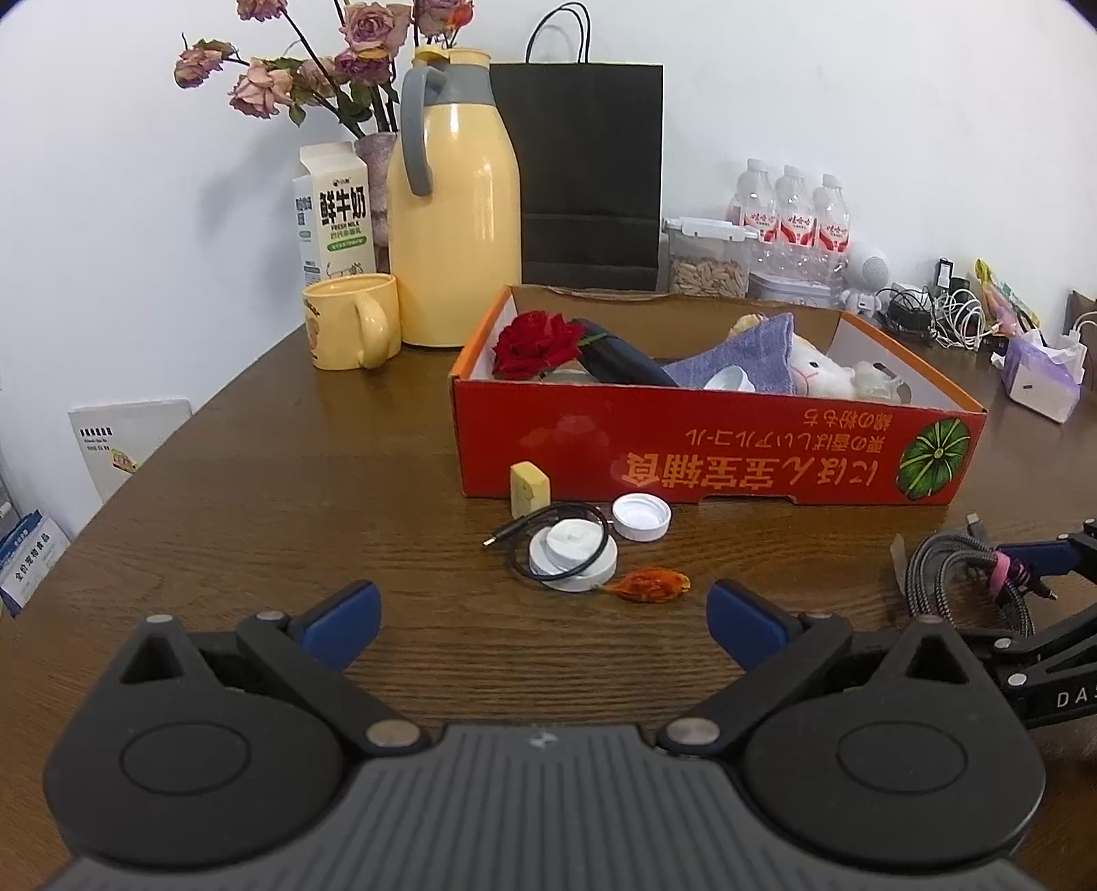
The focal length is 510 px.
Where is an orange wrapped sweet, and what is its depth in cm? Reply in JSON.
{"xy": [651, 585], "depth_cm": 21.3}
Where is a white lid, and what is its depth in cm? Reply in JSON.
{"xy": [641, 517], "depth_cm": 25.4}
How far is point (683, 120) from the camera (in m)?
0.593
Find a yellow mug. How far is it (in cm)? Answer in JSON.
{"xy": [350, 319], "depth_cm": 43.0}
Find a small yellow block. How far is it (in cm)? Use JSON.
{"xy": [529, 488], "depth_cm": 24.3}
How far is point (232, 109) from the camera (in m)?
0.550
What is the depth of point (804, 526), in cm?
25.9
